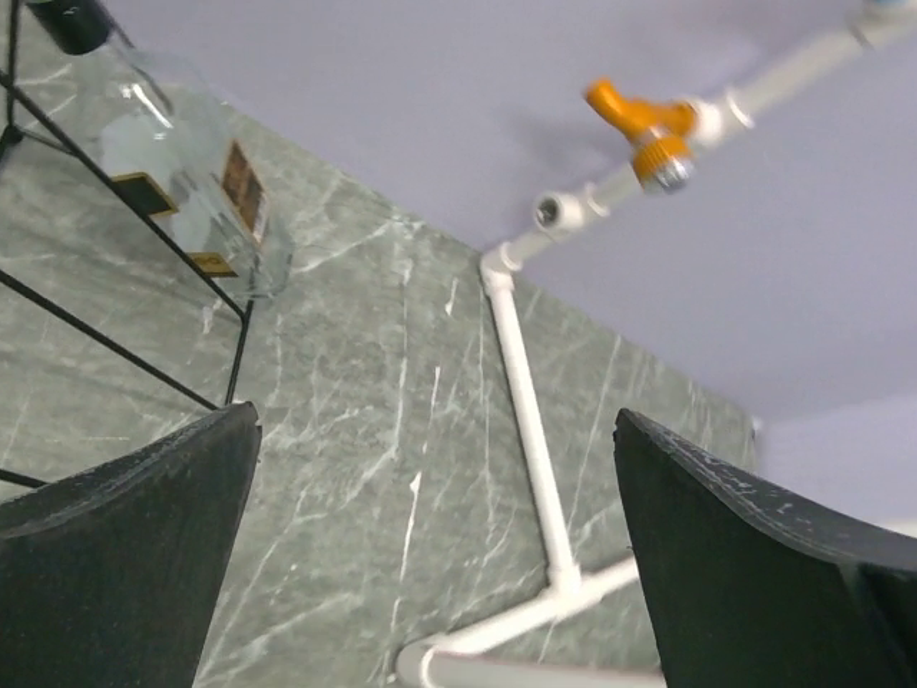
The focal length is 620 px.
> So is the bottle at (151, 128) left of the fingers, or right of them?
left
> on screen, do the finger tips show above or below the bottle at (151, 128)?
below
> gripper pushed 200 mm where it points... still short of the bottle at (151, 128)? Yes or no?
yes
